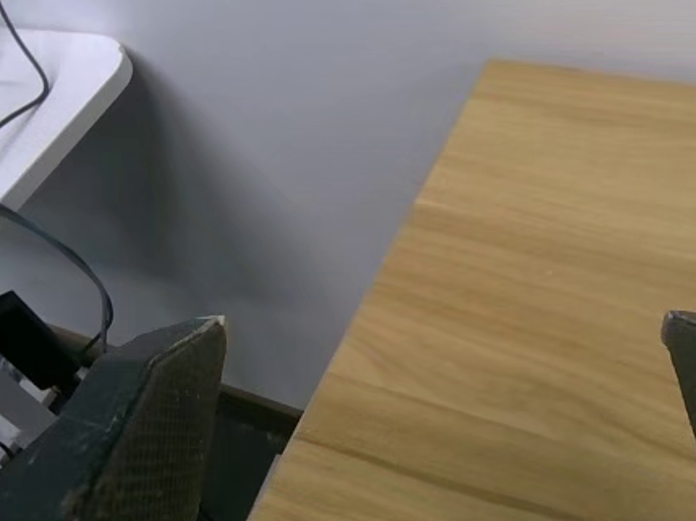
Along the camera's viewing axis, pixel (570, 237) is 24.6 cm out.
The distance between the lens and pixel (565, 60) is 30.2 cm.
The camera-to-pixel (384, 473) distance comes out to 19.4 cm.
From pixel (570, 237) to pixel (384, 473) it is 11.8 cm.
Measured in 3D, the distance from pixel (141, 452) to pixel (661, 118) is 27.9 cm.
